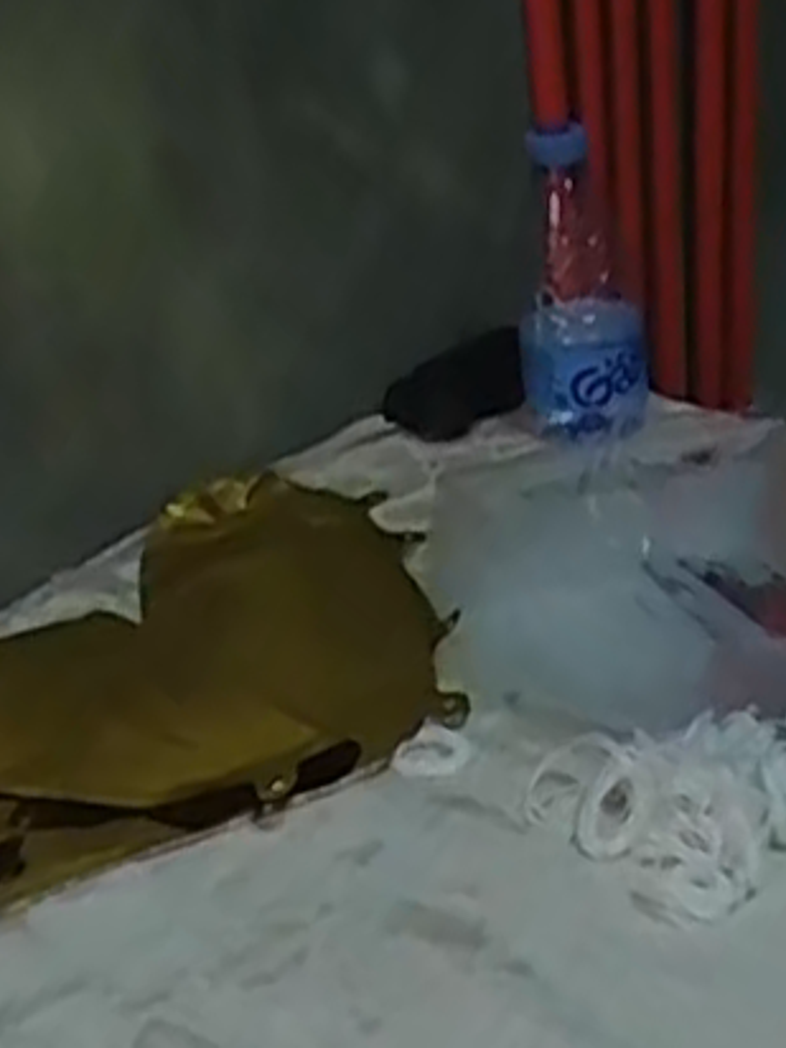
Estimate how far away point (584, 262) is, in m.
0.754
